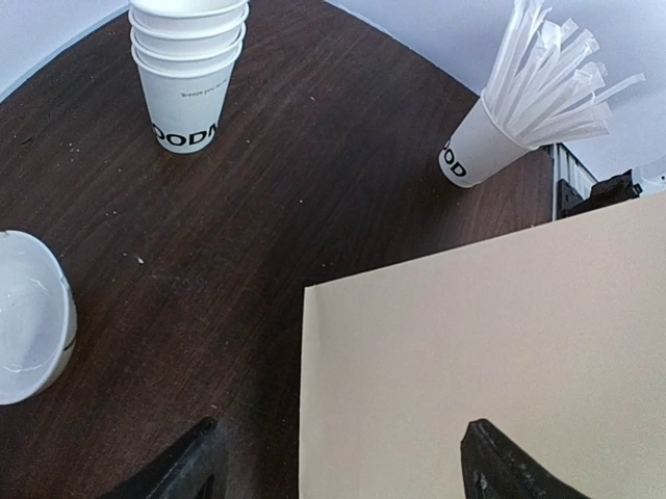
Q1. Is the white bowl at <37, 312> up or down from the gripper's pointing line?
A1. down

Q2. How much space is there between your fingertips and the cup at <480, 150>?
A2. 347 millimetres

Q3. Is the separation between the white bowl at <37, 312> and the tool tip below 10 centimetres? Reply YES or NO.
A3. NO

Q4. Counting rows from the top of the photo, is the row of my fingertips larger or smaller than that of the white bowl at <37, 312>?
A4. larger

